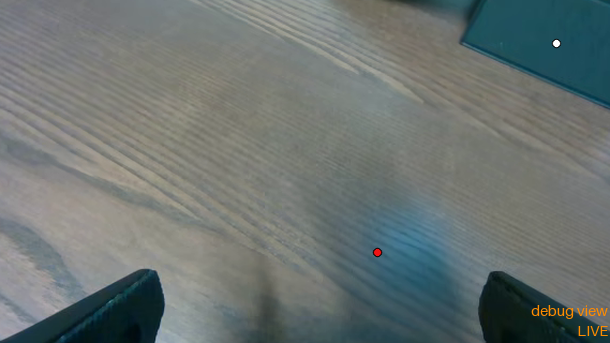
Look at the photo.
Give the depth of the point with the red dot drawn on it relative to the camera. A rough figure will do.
About 211 millimetres
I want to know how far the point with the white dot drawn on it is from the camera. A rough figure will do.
About 302 millimetres
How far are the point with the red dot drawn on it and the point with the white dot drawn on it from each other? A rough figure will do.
About 264 millimetres
